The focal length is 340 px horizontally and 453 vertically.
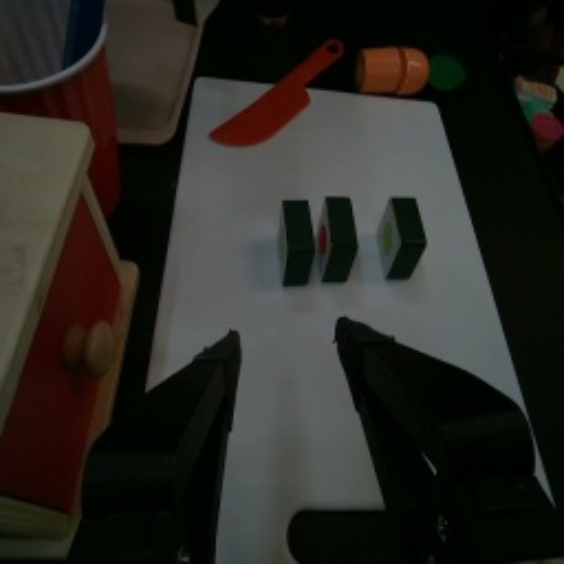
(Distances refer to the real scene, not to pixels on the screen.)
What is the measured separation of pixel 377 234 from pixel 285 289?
8.6cm

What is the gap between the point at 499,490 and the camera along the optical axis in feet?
0.23

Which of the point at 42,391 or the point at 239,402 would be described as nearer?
the point at 42,391

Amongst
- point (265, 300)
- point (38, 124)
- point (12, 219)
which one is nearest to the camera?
point (12, 219)

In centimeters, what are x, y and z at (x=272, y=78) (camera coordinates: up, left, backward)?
(16.3, 1.2, -35.9)

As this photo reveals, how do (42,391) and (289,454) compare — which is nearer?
(42,391)

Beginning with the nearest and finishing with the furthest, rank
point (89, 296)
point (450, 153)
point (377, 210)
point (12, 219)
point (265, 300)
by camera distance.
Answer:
1. point (12, 219)
2. point (89, 296)
3. point (265, 300)
4. point (377, 210)
5. point (450, 153)

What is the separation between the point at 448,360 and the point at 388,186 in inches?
5.06

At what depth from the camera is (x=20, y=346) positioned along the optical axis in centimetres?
12.4

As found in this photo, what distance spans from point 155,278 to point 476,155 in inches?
12.70

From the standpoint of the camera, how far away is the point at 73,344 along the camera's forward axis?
173mm

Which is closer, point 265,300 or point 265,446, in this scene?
point 265,446

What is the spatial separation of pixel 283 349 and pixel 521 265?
0.22m

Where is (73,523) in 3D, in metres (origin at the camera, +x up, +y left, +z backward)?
(-0.100, 0.117, -0.187)

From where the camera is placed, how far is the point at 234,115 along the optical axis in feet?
1.07

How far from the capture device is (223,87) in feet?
1.13

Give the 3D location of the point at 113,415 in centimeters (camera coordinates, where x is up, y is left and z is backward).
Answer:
(-6.3, 10.8, -21.5)

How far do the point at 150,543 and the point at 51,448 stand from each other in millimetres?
137

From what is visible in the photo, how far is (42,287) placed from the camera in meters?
0.14

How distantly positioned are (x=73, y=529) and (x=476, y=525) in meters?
0.21

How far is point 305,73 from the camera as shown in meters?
0.36

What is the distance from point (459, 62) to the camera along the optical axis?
0.41 m

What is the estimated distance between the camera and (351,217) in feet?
0.80
